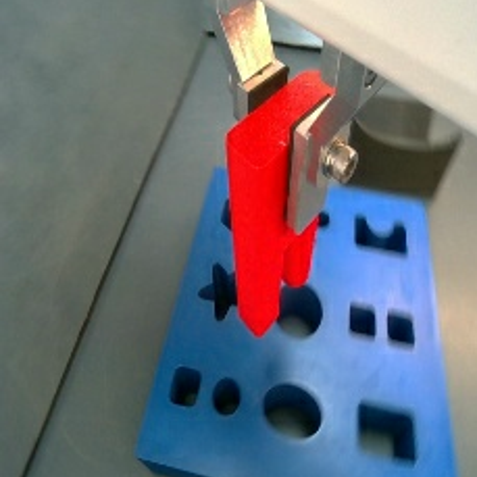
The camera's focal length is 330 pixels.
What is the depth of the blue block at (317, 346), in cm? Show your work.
True size ≈ 22.6 cm
Edges: (172, 321), (443, 369)
Apparent size = √((443 - 172)² + (369 - 321)²) = 275 px
Depth = focal length · true size / apparent size = 330 · 22.6 / 275 = 27.1 cm
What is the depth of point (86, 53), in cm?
38.2
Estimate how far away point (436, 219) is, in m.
0.398
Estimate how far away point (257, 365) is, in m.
0.264
